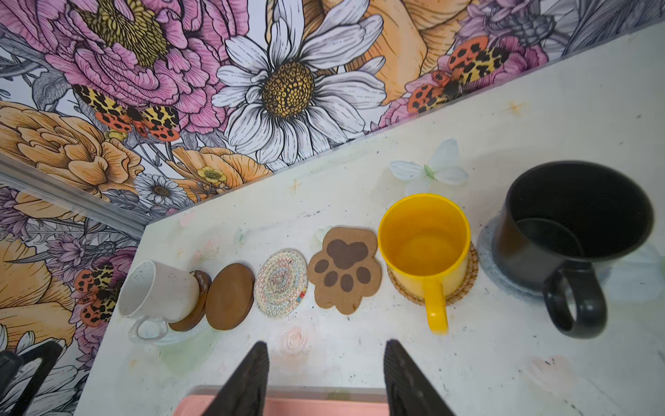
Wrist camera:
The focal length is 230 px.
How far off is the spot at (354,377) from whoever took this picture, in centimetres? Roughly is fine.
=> The camera is 29 centimetres from the spot at (354,377).
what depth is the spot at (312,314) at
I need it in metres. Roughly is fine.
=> Looks like 0.34 metres.
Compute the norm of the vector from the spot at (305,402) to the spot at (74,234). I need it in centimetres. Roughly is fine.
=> Close to 72 centimetres.
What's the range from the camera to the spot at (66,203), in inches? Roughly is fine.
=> The spot at (66,203) sits about 23 inches away.
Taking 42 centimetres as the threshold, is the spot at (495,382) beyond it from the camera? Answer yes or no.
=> no
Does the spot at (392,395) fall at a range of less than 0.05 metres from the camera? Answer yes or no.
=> no
